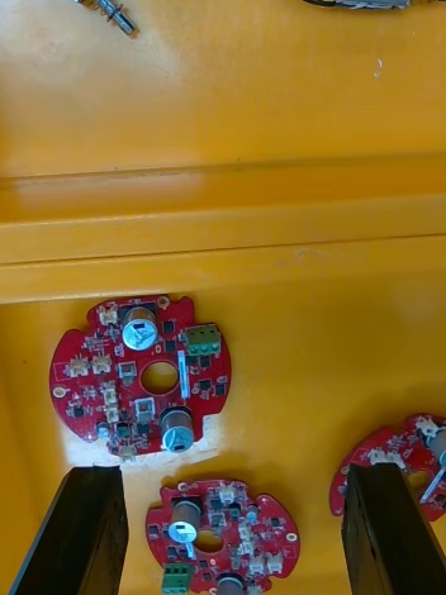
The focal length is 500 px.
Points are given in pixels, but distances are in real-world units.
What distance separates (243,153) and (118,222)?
80 mm

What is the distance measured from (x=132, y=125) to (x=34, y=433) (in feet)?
0.579

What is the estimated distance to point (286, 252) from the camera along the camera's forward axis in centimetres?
17.8

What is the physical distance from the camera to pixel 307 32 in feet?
0.671

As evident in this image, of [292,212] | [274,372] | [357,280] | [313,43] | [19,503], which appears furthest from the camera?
[19,503]

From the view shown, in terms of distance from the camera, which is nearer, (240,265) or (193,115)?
(240,265)

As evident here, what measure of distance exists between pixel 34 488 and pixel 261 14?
0.280 m

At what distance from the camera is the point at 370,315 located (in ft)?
0.848

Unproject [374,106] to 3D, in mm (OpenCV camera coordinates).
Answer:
(69, -87, 218)

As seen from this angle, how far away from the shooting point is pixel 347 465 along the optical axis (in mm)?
278

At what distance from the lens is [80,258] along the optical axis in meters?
0.179

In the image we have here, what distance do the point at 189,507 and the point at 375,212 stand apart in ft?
0.661

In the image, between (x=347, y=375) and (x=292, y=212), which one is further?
(x=347, y=375)

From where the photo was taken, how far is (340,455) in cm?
29.5

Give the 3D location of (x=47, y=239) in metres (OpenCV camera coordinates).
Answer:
(-0.061, -0.020, 0.174)

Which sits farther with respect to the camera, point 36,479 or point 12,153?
point 36,479

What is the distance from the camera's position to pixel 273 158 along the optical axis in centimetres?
22.6

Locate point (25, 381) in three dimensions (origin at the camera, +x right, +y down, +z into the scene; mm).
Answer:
(-104, 44, 271)

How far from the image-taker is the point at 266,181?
20.3cm

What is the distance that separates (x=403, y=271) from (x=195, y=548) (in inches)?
8.66

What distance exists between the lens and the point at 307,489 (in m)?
0.304

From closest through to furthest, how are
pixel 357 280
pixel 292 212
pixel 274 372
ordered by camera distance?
pixel 292 212
pixel 357 280
pixel 274 372

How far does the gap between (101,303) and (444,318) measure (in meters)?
0.176
